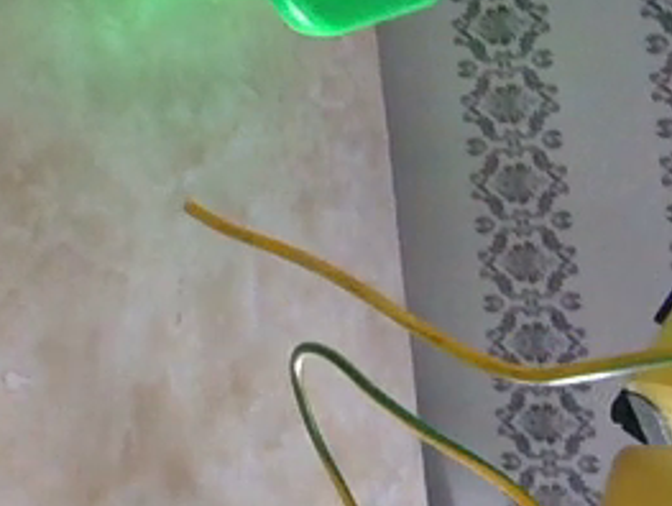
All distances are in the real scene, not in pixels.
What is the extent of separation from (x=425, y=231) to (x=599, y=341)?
0.480 ft

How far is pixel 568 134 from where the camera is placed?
772 mm

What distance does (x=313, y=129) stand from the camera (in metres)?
0.601

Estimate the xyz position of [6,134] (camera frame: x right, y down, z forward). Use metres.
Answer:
(-0.114, -0.040, 0.335)

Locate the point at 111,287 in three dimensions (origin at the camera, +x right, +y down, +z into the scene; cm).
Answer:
(-8.8, 1.4, 39.2)

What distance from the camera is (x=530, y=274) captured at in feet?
2.605

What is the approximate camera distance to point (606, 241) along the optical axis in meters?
0.774

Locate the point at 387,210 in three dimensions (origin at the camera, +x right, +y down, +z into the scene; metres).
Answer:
(0.034, -0.030, 0.722)

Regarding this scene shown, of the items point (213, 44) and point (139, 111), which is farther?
point (213, 44)

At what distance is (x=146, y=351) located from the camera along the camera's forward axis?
41.5 cm

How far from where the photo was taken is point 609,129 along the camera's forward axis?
2.504ft

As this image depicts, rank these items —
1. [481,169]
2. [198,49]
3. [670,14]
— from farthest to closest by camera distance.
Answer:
[481,169]
[670,14]
[198,49]

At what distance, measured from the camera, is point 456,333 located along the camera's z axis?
2.684ft

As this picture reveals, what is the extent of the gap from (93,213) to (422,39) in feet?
1.548

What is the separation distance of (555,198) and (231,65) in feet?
1.159

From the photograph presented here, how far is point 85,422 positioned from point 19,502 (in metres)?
0.045

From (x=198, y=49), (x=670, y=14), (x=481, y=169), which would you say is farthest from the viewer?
(x=481, y=169)

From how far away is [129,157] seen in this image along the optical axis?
0.408m

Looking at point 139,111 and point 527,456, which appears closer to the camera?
point 139,111

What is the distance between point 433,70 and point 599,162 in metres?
0.139

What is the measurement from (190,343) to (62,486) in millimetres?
107

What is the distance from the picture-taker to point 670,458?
0.313 feet

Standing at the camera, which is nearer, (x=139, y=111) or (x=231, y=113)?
(x=139, y=111)
